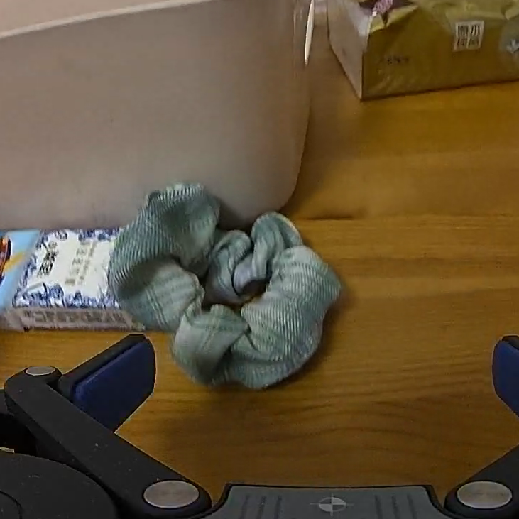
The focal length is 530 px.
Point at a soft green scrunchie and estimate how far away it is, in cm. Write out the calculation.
Pixel: (176, 270)
Edge pixels: (145, 203), (304, 363)
Apparent span = sqrt((304 - 145)**2 + (363 - 203)**2) = 226 px
Real span ~ 7.9 cm
Distance = focal length * real span / apparent span = 530 * 7.9 / 226 = 18.5 cm
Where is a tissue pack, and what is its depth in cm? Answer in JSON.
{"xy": [405, 30], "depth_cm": 30.6}
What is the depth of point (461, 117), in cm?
32.1
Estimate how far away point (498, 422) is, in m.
0.176
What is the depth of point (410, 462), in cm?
16.7
